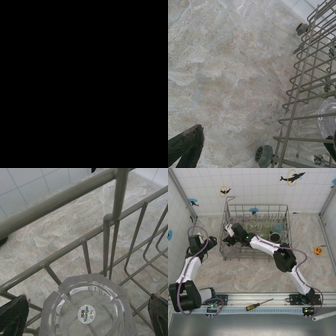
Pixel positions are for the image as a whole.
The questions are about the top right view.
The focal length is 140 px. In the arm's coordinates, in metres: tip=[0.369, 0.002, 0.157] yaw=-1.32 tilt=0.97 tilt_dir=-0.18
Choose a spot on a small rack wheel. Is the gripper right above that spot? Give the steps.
Small rack wheel: at (264, 156)
Spot straight below the gripper: (218, 135)
Gap right in the image ≈ 0.067 m
Gap up in the image ≈ -0.030 m
Image right, in the arm's axes = (cos(yaw), sin(yaw)) = (cos(-1.32), sin(-1.32)) = (0.248, -0.969)
Image up, in the arm's axes = (-sin(yaw), cos(yaw)) = (0.969, 0.248)
Move = gap right × image right + gap up × image up = 0.067 × (0.248, -0.969) + (-0.030) × (0.969, 0.248) = (-0.012, -0.072) m
Goal = tip + move = (0.369, 0.002) + (-0.012, -0.072) = (0.357, -0.070) m
Length of the move = √((-0.012)² + (-0.072)²) = 0.073 m
Lined up (within 0.02 m)? 0.073 ≥ 0.02, so no
